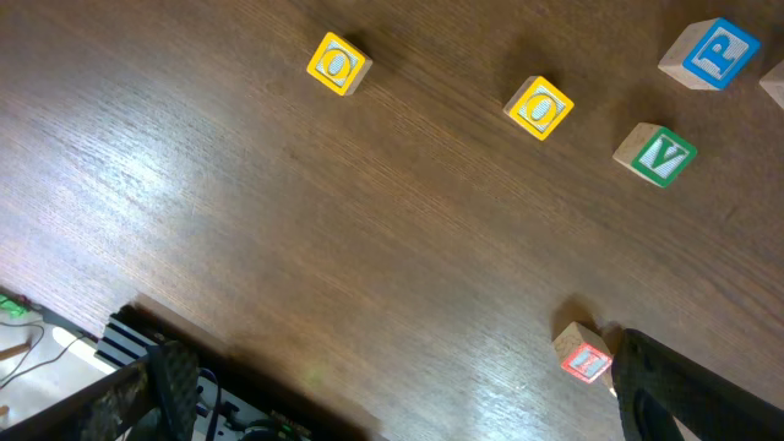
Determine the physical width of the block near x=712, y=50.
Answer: 4.0 centimeters or so.
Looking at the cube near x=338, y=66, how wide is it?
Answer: I'd put it at 3.5 centimeters.
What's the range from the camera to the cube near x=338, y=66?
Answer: 26.3 centimeters from the camera.
